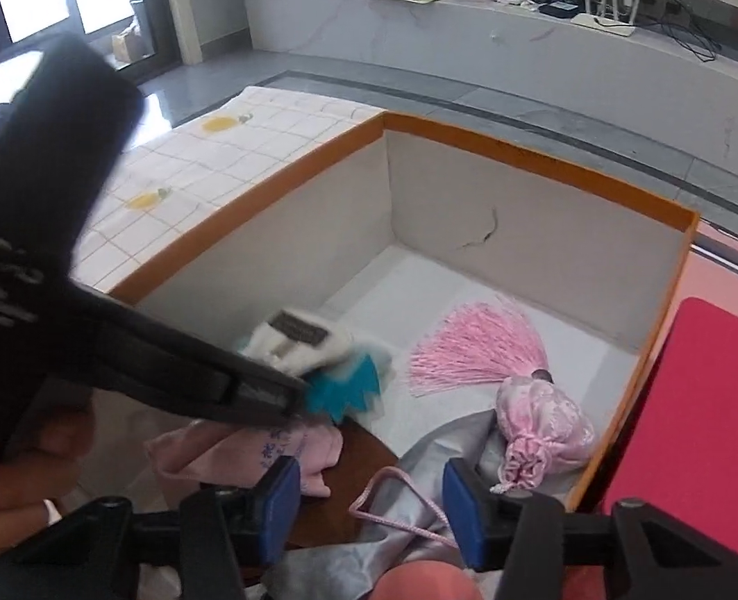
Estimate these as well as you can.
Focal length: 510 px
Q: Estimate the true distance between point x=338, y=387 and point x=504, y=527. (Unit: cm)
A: 16.9
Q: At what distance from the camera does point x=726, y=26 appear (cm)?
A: 117.7
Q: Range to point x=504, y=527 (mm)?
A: 87
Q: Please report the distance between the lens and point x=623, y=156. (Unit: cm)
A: 130.6
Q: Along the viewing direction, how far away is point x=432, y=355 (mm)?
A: 316
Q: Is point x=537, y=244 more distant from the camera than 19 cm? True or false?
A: true
